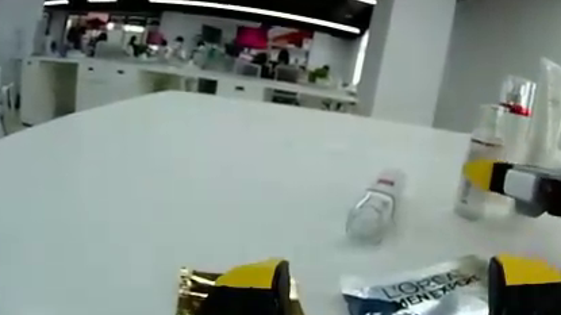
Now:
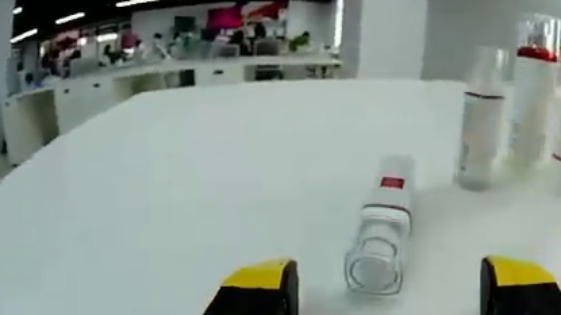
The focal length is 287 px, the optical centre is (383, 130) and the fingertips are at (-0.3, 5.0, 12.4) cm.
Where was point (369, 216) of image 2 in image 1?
[358, 210]
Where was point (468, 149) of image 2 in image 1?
[470, 185]
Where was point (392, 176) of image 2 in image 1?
[386, 179]
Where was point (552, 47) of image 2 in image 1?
[525, 105]
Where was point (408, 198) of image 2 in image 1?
[397, 195]
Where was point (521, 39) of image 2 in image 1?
[501, 97]
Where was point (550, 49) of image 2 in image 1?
[524, 106]
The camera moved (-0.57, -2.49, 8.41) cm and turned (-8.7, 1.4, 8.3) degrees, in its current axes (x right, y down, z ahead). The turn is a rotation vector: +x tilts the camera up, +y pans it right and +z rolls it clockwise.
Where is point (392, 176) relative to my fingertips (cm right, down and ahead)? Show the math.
In image 1: (386, 179)
Lens distortion: small
With the camera's turn undone = (386, 179) rotated by (8.7, -1.4, -8.3) degrees = (383, 135)
Shift in y = 135 - 176 = -41 px
Pixels from centre = 135 - 130 = 5 px
Depth = (focal length * move down - pixels from centre * move ahead) / shift = (287 * (-2.49) - 5 * 8.41) / (-41) = (-714.63 - 42.05) / (-41) = -756.68 / (-41) = 18.5 cm
Right of the camera = (x - centre x) * depth / focal length = (392 - 383) * 18.5 / 287 = 0.6 cm
Down from the camera = (y - centre y) * depth / focal length = (176 - 130) * 18.5 / 287 = 3.0 cm
Offset = (right, down, depth) - fingertips = (0.6, 3.0, 18.5) - (-0.3, 5.0, 12.4) = (0.9, -2.0, 6.1) cm
Between the fingers? no
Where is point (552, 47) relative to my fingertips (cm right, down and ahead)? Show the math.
In image 1: (525, 105)
Lens distortion: too large to triangulate
Depth by eye ≈ 24.3 cm
Right of the camera ≈ 16.9 cm
Down from the camera ≈ -8.3 cm
Offset = (right, down, depth) - fingertips = (16.9, -8.3, 24.3) - (-0.3, 5.0, 12.4) = (17.2, -13.3, 11.9) cm
Between the fingers? no
